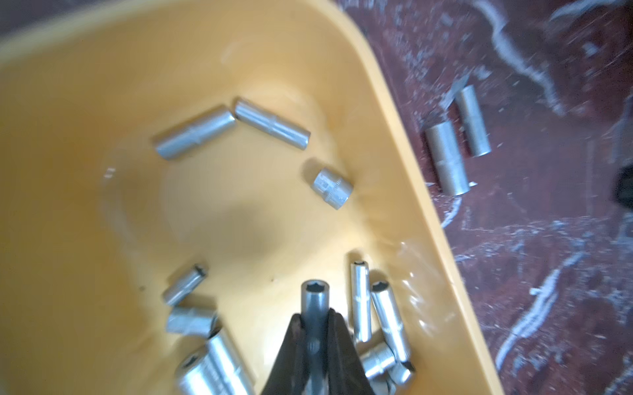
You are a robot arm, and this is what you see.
the short socket at <335, 190> span across (cm) = 2
depth of the short socket at <335, 190> (cm) = 14
